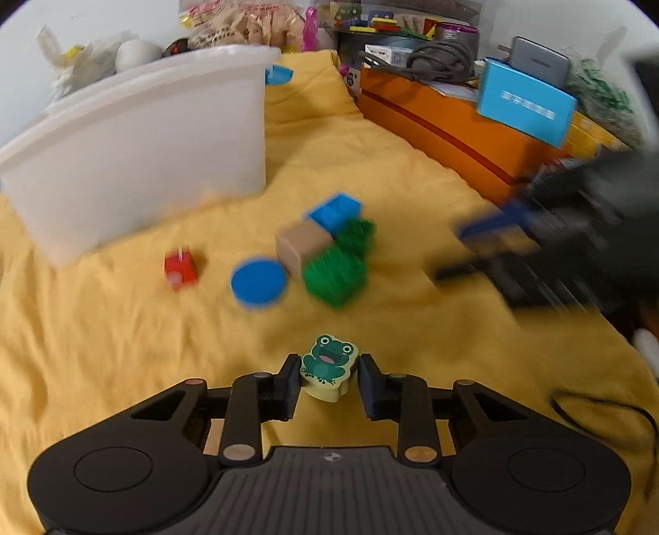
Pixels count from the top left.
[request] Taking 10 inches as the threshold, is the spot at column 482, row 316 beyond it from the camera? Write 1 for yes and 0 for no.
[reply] 0
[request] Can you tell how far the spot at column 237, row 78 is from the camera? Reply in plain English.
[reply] I'd estimate 7.3 inches.
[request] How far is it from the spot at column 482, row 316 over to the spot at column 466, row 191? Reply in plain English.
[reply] Best guess: 6.2 inches.
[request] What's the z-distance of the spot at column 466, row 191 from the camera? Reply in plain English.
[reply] Its depth is about 11.4 inches.
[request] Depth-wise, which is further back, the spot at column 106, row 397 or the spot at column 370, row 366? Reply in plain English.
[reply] That would be the spot at column 106, row 397.
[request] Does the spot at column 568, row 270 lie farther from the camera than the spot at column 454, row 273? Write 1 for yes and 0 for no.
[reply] 0
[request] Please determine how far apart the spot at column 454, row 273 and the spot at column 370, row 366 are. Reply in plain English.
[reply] Roughly 3.0 inches.
